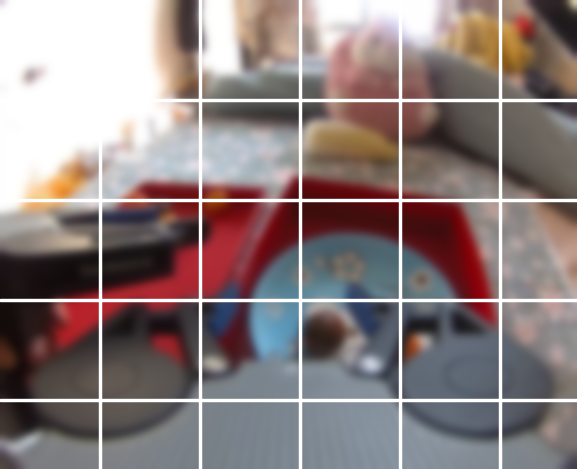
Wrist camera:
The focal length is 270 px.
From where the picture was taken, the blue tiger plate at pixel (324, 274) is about 295 mm away.
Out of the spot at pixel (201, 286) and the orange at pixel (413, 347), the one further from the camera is the spot at pixel (201, 286).
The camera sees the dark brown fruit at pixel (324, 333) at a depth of 209 mm.
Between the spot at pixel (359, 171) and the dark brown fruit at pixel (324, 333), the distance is 369 mm.
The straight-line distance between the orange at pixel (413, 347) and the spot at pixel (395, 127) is 570 mm.
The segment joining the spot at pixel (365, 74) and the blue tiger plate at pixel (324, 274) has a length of 544 mm.
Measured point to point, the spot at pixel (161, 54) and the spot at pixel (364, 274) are 2284 mm apart.
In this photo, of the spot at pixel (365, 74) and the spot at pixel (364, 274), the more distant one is the spot at pixel (365, 74).
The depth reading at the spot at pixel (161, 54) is 1660 mm.
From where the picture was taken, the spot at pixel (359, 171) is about 506 mm away.
